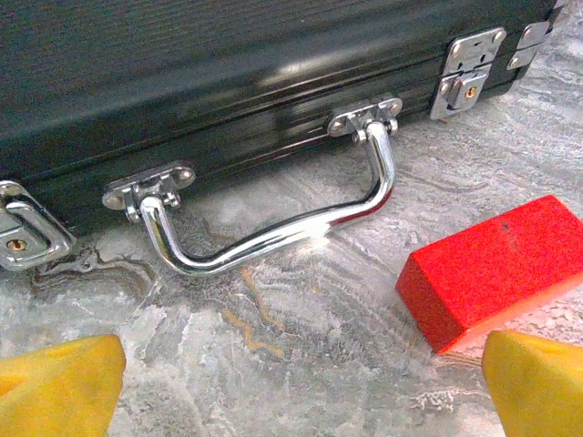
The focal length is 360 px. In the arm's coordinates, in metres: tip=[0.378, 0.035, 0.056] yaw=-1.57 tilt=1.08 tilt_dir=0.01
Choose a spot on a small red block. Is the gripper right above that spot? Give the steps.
Small red block: at (496, 273)
Where the gripper would land: (304, 385)
Gap right in the picture ≈ 0.062 m
Gap up in the picture ≈ 0.026 m
Picture right, in the arm's axes = (cos(yaw), sin(yaw)) = (cos(-1.57), sin(-1.57)) = (0.001, -1.000)
Picture up, in the arm's axes = (-sin(yaw), cos(yaw)) = (1.000, 0.001)
Move = gap right × picture right + gap up × picture up = 0.062 × (0.001, -1.000) + 0.026 × (1.000, 0.001) = (0.026, -0.062) m
Target = tip + move = (0.378, 0.035) + (0.026, -0.062) = (0.404, -0.027) m
Distance to move = √(0.026² + (-0.062)²) = 0.067 m
Lined up (within 0.02 m)? 0.067 ≥ 0.02, so no
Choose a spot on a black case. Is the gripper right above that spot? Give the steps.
Black case: at (228, 73)
Where the gripper would land: (304, 385)
Gap right in the picture ≈ -0.023 m
Gap up in the picture ≈ 0.084 m
Picture right, in the arm's axes = (cos(yaw), sin(yaw)) = (cos(-1.57), sin(-1.57)) = (0.001, -1.000)
Picture up, in the arm's axes = (-sin(yaw), cos(yaw)) = (1.000, 0.001)
Move = gap right × picture right + gap up × picture up = -0.023 × (0.001, -1.000) + 0.084 × (1.000, 0.001) = (0.084, 0.023) m
Target = tip + move = (0.378, 0.035) + (0.084, 0.023) = (0.462, 0.058) m
Distance to move = √(0.084² + 0.023²) = 0.087 m
Lined up (within 0.02 m)? 0.087 ≥ 0.02, so no
